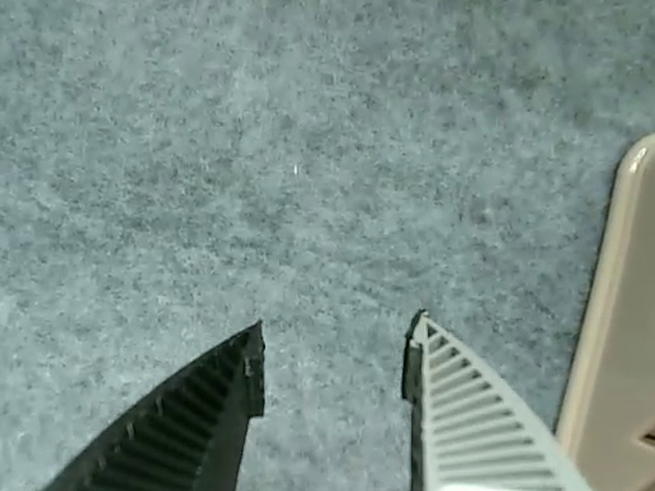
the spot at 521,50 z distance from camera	16.9 cm
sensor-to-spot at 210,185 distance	15.7 cm
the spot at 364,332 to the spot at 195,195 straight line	6.0 cm
